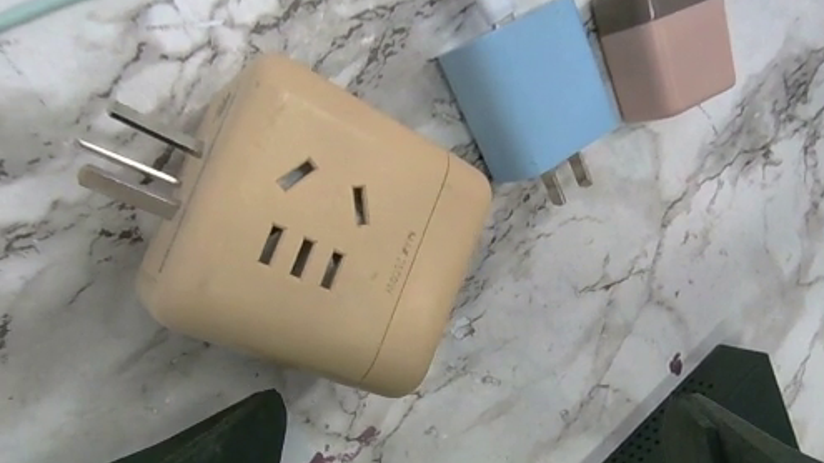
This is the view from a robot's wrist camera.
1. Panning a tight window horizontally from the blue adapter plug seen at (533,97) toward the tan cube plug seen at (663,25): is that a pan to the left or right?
Right
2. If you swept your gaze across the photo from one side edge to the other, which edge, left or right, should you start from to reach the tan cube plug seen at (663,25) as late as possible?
Left
